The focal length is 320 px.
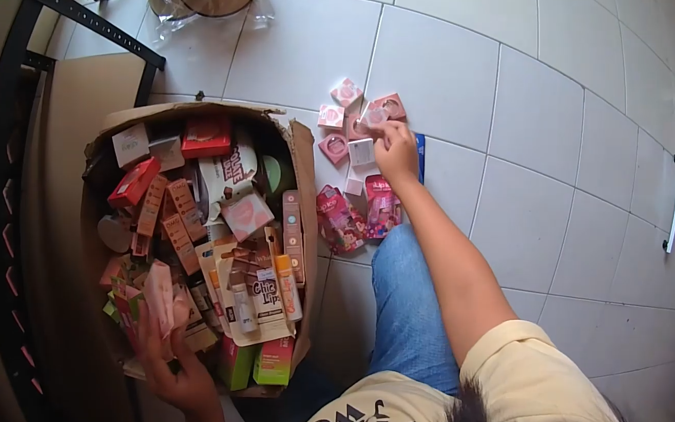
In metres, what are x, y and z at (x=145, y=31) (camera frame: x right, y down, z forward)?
(-0.479, -0.460, 0.588)

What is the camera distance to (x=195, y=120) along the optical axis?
357 mm

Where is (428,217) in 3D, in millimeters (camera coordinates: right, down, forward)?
(132, 8, 443)

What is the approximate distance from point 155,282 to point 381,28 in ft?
2.15

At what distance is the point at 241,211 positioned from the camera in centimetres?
33.2

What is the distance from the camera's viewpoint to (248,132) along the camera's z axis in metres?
0.39

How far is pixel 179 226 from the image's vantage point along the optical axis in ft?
1.14

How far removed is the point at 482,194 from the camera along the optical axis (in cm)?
66.7

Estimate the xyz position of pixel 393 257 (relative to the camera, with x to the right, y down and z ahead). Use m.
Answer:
(0.100, 0.084, 0.559)

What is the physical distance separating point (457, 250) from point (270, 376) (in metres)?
0.28

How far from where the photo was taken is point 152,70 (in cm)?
58.3

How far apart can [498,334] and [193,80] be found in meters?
0.73

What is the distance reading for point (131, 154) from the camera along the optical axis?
0.32 metres

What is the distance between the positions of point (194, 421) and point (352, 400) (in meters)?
0.20

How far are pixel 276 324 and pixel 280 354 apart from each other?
0.04m

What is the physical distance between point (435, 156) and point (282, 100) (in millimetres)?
347

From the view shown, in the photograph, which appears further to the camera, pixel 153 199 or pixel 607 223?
pixel 607 223

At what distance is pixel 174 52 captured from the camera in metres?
0.61

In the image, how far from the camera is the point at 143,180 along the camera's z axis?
306mm
